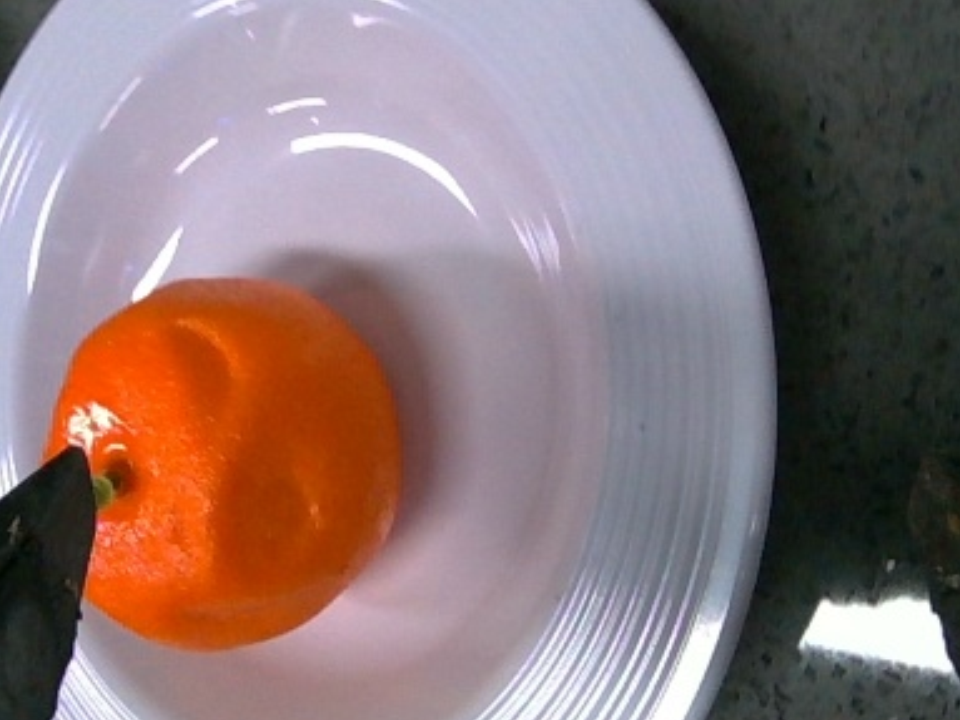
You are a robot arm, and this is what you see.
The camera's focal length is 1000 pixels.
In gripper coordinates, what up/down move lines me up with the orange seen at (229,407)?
Shift 4.3 cm down.
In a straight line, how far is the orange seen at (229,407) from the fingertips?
That's about 8.5 cm.
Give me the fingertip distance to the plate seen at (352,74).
Around 13.5 cm to the plate seen at (352,74).
